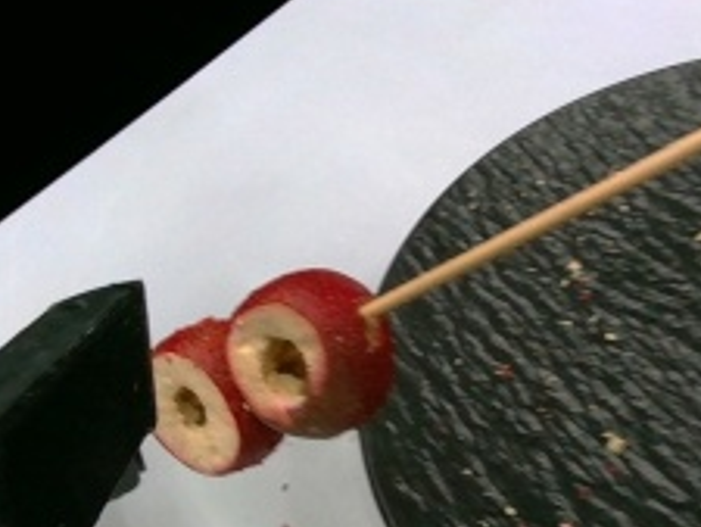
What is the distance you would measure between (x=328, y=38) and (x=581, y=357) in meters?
0.295

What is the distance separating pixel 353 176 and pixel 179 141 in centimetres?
15.0

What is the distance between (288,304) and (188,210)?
0.259 m

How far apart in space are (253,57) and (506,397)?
0.331m

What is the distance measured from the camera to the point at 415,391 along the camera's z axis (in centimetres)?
19.8

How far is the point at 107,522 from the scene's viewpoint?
0.246m

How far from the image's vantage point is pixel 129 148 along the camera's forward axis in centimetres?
44.2

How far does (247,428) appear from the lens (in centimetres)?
13.0

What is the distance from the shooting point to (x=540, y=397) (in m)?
0.185

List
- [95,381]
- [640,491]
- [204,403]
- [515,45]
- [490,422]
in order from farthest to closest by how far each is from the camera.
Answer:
[515,45] > [490,422] > [640,491] > [204,403] > [95,381]

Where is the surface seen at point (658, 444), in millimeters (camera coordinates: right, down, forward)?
(76, 45, 163)

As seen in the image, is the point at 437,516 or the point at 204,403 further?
the point at 437,516

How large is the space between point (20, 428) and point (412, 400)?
141 millimetres

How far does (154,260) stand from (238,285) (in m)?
0.066

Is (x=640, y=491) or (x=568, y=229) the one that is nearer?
(x=640, y=491)

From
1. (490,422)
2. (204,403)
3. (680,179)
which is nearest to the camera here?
(204,403)

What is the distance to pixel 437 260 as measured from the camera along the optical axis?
226 millimetres

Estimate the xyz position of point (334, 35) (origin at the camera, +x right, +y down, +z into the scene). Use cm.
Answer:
(-0.9, -14.0, 42.2)

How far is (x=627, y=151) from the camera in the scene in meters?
0.225

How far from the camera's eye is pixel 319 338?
0.373 feet

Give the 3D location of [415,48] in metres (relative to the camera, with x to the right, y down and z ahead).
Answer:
(0.036, -0.117, 0.370)

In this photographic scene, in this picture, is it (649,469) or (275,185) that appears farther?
(275,185)

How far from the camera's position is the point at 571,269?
0.210m
